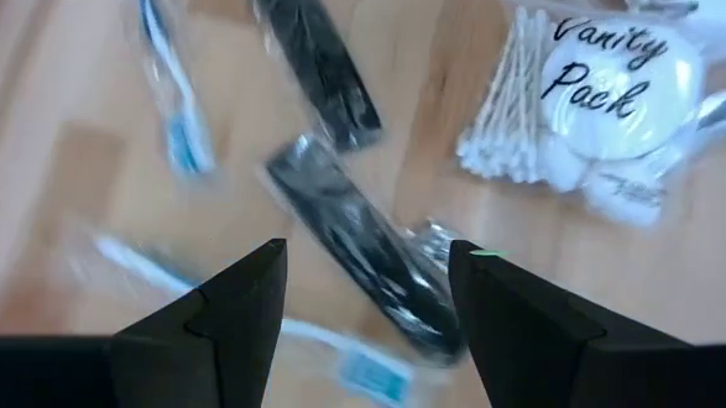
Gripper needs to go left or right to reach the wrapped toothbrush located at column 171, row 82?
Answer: The answer is left.
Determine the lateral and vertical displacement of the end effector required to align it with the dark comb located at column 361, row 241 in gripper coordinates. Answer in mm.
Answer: Aligning the claw with the dark comb located at column 361, row 241 in the tool frame takes 4 millimeters to the right and 35 millimeters down.
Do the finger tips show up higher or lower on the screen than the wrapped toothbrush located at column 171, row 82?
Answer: The finger tips are lower in the frame.
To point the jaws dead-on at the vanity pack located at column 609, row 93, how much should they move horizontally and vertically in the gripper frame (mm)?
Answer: In gripper coordinates, pointing the fingers straight at the vanity pack located at column 609, row 93 calls for a shift of 105 millimeters to the right and 34 millimeters up.
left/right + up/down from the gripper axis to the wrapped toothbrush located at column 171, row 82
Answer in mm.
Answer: Move 94 millimeters to the left and 33 millimeters up.
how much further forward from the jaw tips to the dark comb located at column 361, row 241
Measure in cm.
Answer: Roughly 7.3 centimeters.
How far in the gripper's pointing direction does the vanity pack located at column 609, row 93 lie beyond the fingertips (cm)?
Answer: Close to 7.3 centimeters.
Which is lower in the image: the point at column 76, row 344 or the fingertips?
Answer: The point at column 76, row 344 is lower in the image.
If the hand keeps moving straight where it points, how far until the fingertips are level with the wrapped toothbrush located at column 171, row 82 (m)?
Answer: 0.121 meters more.
